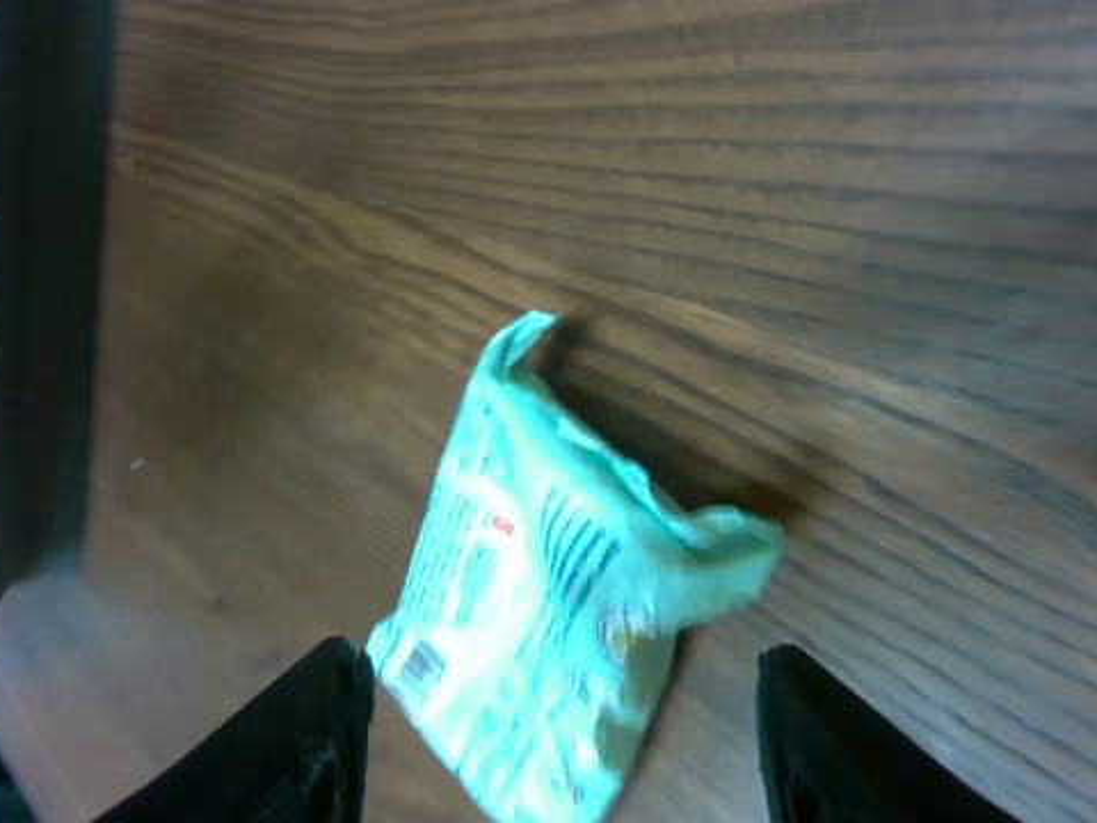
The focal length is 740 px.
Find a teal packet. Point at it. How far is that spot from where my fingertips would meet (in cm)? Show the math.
Where the fingertips would meet: at (579, 680), depth ~ 9.5 cm
Teal packet: at (554, 584), depth ~ 14.5 cm
Forward = object depth - fingertip depth = 14.5 - 9.5 = 5.0 cm
Right of the fingertips ~ -0.5 cm
Down from the fingertips ~ 0.0 cm
Straight-line distance = sqrt(forward**2 + right**2 + down**2) = sqrt(5.0**2 + (-0.5)**2 + 0.0**2) = 5.0 cm
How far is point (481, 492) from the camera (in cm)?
16.2
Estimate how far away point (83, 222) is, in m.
0.32
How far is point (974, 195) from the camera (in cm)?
12.5
